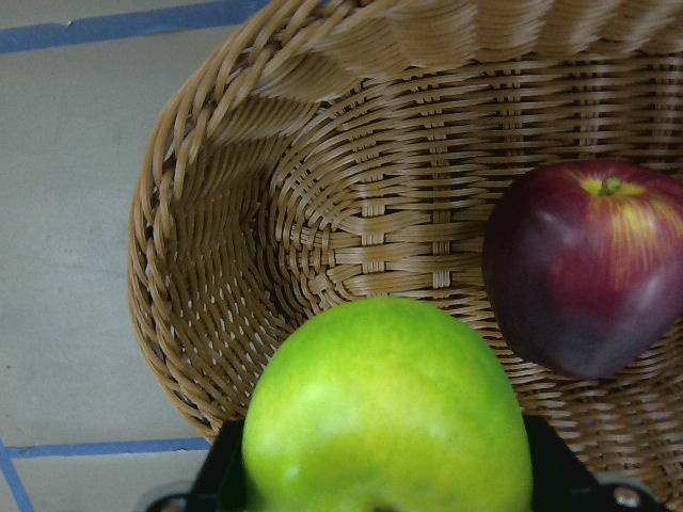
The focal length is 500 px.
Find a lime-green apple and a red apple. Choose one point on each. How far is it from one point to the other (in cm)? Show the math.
Lime-green apple: at (385, 410), depth ~ 11.9 cm
Red apple: at (584, 235), depth ~ 17.2 cm
Offset in the image plane ~ 8.6 cm
Depth offset = 17.2 - 11.9 = 5.3 cm
Distance = sqrt(offset in the image plane**2 + depth offset**2) = sqrt(8.6**2 + 5.3**2) = 10.1 cm
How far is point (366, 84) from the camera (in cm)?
21.7
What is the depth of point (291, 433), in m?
0.123
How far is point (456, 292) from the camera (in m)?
0.255
